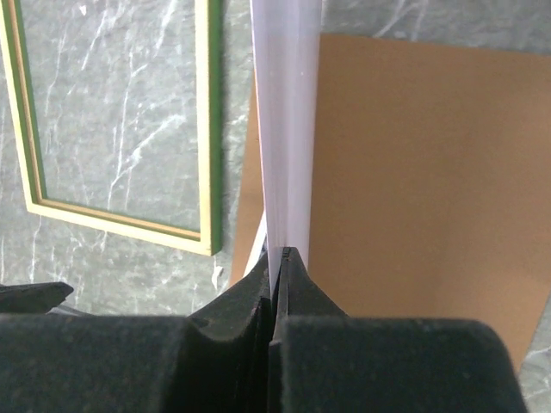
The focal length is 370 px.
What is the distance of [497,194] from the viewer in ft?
0.991

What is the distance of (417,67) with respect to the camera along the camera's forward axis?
12.18 inches

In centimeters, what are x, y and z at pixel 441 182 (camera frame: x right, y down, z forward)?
(14.6, -2.1, 32.0)

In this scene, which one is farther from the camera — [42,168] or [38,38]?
[42,168]

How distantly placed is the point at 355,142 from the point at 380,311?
17.2cm

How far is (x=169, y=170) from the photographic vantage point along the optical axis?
460mm

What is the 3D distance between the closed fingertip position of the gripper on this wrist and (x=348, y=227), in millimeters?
229

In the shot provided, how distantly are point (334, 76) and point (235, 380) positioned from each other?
0.327 metres

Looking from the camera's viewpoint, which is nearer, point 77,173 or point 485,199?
point 485,199

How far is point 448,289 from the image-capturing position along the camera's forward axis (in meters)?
0.338

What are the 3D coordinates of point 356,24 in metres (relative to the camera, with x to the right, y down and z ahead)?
(0.072, -0.161, 0.324)

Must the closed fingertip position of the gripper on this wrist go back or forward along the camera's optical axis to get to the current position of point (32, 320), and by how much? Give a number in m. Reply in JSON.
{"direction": "back", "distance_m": 0.114}

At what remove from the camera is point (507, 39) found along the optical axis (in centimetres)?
27.6

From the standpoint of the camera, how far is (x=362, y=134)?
1.119ft

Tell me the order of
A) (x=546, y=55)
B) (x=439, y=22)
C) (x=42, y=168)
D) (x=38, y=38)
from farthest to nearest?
(x=42, y=168) > (x=38, y=38) > (x=439, y=22) > (x=546, y=55)

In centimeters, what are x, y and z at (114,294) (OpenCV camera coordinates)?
(-23.8, 13.1, 56.6)

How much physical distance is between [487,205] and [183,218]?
0.334 m

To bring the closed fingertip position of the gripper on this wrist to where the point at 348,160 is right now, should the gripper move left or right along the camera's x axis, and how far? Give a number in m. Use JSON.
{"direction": "right", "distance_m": 0.067}

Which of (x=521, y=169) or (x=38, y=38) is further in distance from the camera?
(x=38, y=38)

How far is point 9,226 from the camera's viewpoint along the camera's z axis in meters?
0.646

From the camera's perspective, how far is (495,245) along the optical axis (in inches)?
12.28

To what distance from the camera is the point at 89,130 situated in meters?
0.506

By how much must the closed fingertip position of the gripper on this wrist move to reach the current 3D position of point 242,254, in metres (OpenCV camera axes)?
(-0.041, 0.037, 0.285)

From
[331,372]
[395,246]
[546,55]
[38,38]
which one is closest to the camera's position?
[331,372]

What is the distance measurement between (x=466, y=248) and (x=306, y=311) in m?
0.293

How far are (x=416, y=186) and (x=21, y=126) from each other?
53.4cm

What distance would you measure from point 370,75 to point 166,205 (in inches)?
11.40
